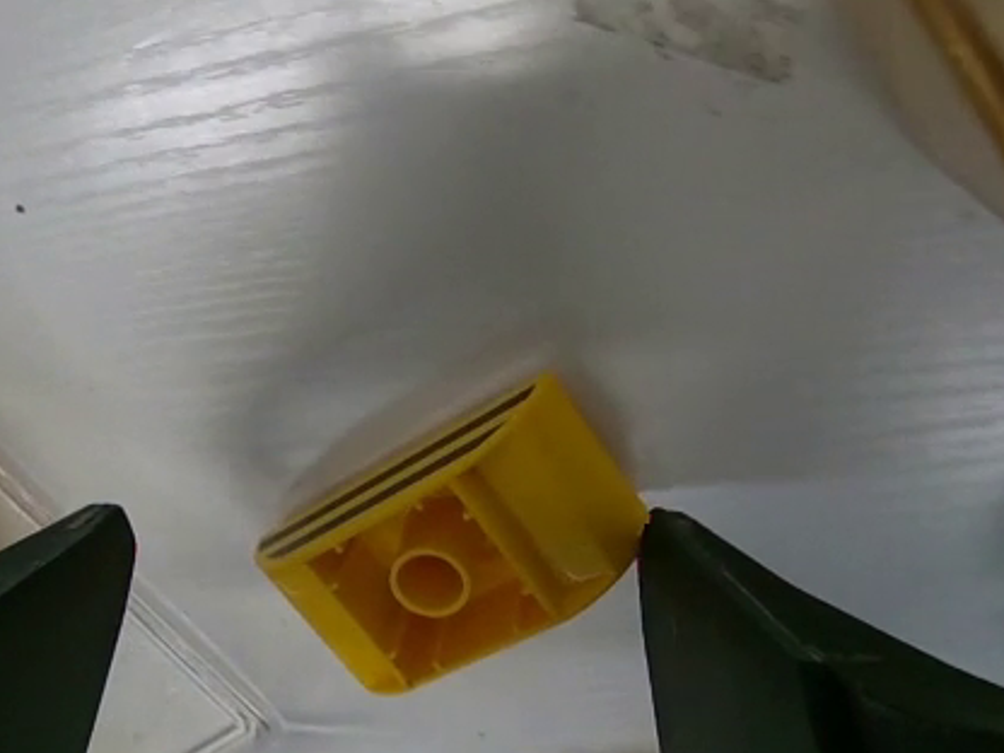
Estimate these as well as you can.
The distance between the lens and the table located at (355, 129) is 0.14m.
The upturned yellow brick has a depth from the camera of 0.15m.
Lengthwise, the upturned yellow brick comes in at around 0.06m.
The table and the upturned yellow brick located at (452, 539) sit about 0.06m from each other.
The span of the upturned yellow brick from edge to edge is 0.04m.
